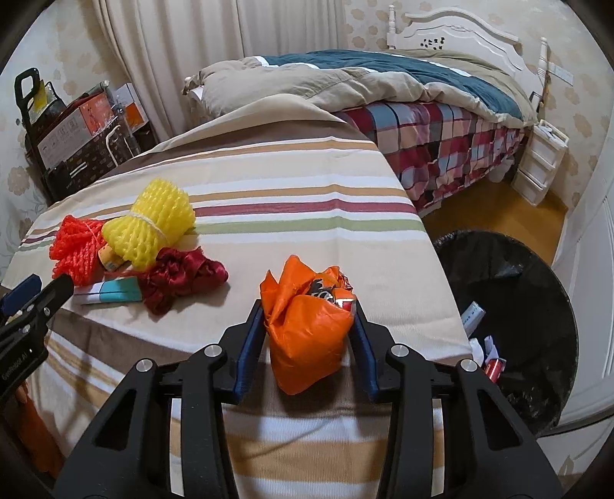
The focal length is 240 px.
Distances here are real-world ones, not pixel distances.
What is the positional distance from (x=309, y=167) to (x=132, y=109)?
1.665m

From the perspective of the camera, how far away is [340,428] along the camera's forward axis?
0.282ft

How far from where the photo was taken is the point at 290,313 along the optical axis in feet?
0.304

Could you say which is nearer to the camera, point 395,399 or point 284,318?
point 395,399

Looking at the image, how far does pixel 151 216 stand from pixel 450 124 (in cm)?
73.1

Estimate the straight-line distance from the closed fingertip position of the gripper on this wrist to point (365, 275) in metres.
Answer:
0.040

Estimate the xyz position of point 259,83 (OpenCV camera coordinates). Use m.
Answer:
(-0.094, -0.320, 0.374)

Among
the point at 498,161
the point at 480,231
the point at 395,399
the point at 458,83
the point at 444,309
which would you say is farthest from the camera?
the point at 498,161

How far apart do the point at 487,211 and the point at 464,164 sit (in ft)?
1.909

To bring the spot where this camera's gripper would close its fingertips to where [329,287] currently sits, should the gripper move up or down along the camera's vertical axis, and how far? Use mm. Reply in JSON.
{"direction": "up", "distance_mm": 19}

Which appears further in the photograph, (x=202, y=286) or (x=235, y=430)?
(x=202, y=286)

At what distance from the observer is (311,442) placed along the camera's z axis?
0.270 ft

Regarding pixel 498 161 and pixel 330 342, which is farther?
pixel 498 161

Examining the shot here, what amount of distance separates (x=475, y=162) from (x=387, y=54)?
124.2 centimetres

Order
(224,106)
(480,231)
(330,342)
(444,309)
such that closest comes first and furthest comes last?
(330,342), (444,309), (480,231), (224,106)

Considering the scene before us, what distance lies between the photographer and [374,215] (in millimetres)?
172

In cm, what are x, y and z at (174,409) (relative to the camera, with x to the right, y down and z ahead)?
(-7.4, 9.0, 9.3)

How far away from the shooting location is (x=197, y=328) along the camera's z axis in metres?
0.125

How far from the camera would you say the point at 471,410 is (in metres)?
0.044

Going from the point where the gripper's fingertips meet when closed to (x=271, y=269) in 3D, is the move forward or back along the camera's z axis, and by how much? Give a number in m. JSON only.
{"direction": "forward", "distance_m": 0.020}

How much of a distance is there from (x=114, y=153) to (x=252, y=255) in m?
1.165

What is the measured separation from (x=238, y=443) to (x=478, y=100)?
0.901 m

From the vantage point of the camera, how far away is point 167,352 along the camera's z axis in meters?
0.114

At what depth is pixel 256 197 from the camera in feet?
0.651

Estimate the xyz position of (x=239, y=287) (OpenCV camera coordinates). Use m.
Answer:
(-0.042, 0.025, 0.141)

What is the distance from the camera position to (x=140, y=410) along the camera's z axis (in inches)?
1.67

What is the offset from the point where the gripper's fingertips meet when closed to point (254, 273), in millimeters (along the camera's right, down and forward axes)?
(-35, -20, 18)
